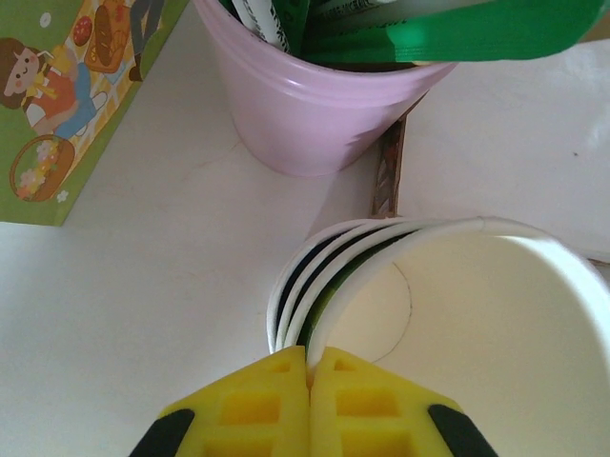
> how far away is the point at 83,147 from the camera in this shot
Measure in cm. No need to be exact. Reply in plain English.
23 centimeters from the camera.
> What depth does the camera see the point at 503,242 at (cm)? No need to be exact. Reply in plain English.
Its depth is about 10 centimeters.
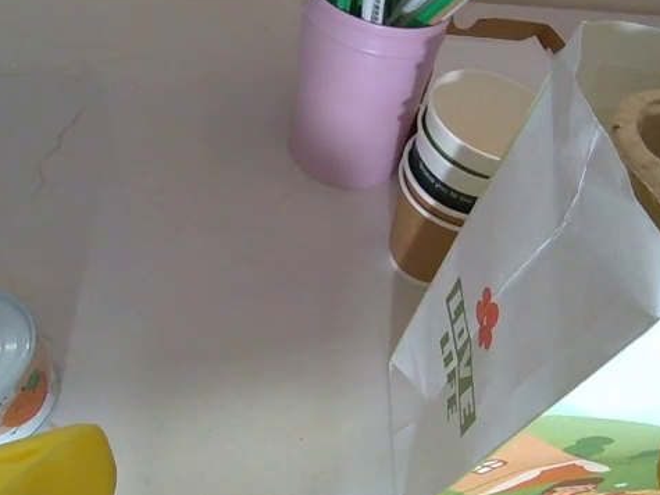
> how far away is the point at 248,367 from the camera in this shot
Measure in cm. No need to be exact. Reply in plain English.
37 centimeters from the camera.
> What depth does the camera see the point at 211,289 at (cm)? No need to be exact. Reply in plain English.
Its depth is about 40 centimeters.
